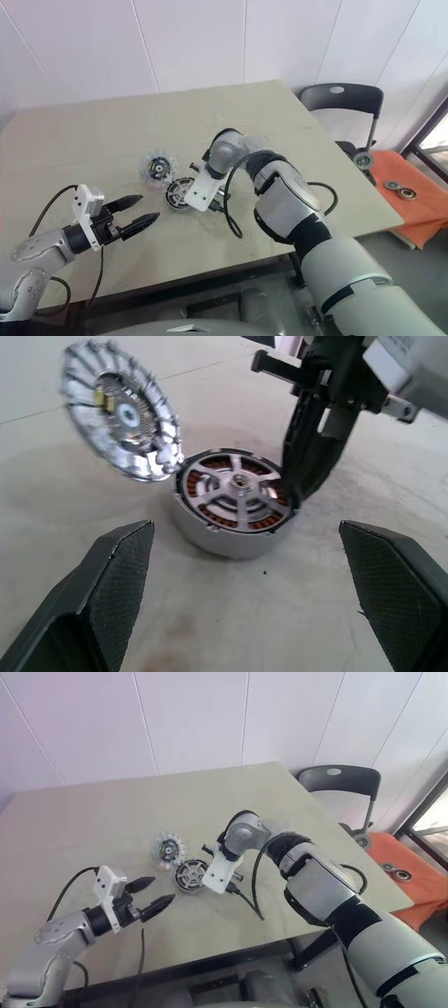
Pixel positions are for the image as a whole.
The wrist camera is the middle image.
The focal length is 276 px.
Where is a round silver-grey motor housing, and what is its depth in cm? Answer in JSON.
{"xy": [224, 535], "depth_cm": 18.0}
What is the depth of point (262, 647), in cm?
16.0
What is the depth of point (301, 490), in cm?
20.3
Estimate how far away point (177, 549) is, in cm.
19.5
